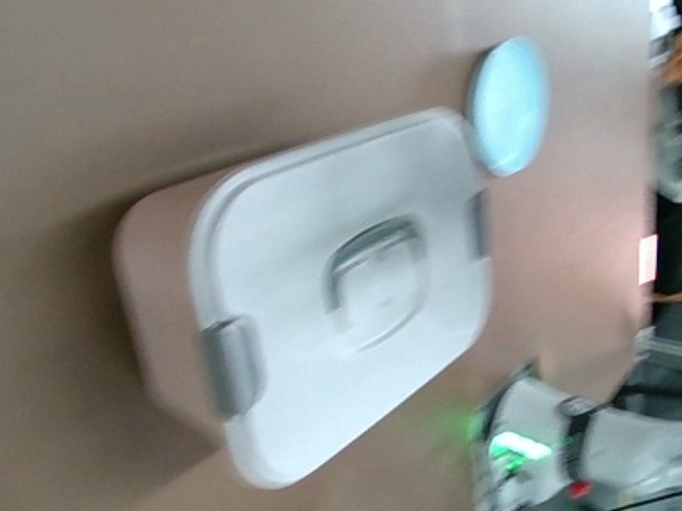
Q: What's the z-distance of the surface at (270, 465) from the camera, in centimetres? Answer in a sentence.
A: Relative to the camera, the surface at (270, 465) sits at a depth of 48.2 centimetres.
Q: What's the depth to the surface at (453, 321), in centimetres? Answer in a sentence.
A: The surface at (453, 321) appears at a camera distance of 65.1 centimetres.
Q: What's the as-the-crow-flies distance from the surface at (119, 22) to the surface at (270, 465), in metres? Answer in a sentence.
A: The straight-line distance between the surface at (119, 22) and the surface at (270, 465) is 0.354 metres.
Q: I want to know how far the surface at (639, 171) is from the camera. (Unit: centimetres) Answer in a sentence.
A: Seen from the camera, the surface at (639, 171) lies at a depth of 150.7 centimetres.
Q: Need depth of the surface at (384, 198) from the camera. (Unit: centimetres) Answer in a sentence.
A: From where the picture was taken, the surface at (384, 198) is about 55.5 centimetres away.
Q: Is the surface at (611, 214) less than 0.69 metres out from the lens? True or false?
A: False
